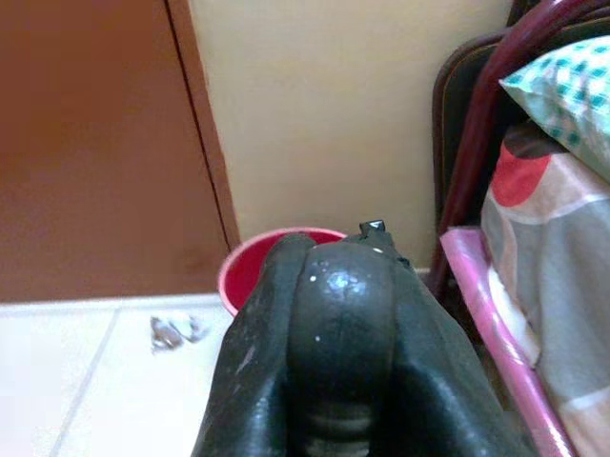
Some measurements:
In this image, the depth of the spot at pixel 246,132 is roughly 0.773 meters.
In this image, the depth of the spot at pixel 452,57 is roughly 0.639 meters.
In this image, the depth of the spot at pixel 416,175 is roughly 0.827 meters.
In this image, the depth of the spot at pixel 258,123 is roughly 0.760 meters.
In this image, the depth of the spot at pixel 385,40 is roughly 0.654 meters.
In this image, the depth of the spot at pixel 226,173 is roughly 0.835 meters.
